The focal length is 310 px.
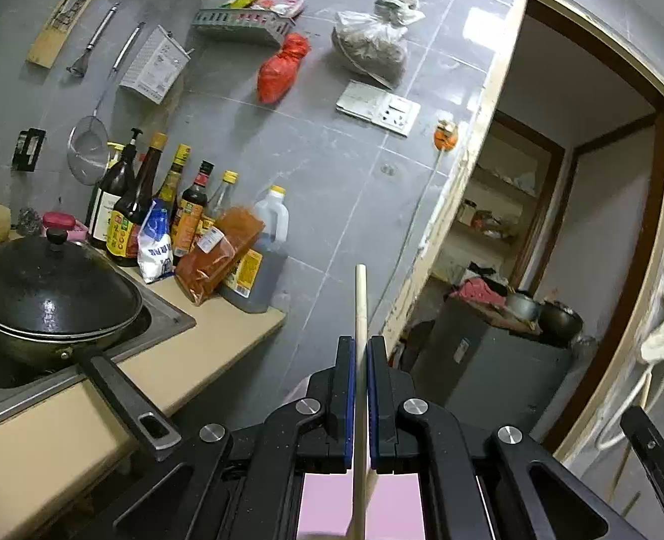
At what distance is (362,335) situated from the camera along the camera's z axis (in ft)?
0.408

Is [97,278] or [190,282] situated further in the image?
[190,282]

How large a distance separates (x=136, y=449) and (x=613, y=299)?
55.68 inches

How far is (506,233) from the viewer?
1.804 metres

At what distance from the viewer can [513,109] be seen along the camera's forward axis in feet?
5.246

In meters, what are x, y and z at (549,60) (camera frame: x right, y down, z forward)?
(1.071, -1.068, 0.989)

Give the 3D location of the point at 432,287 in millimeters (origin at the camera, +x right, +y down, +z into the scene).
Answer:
(642, 115, 1901)

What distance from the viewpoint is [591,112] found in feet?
3.677

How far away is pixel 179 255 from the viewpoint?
64.8 cm

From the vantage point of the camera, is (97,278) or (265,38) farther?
(265,38)

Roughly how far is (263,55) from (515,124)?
5.807 ft

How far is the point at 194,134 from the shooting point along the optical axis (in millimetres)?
678

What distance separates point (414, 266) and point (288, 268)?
0.274 meters

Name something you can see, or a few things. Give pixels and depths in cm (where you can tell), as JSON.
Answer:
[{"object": "black lidded wok", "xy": [44, 290]}, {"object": "beige counter", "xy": [165, 371], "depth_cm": 32.2}, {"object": "pale wooden chopstick", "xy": [359, 300], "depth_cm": 13.4}]

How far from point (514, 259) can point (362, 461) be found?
6.729ft

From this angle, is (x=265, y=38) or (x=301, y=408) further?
(x=265, y=38)

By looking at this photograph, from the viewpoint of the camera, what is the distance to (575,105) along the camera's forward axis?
1.186 meters

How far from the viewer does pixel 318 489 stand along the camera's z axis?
242 mm
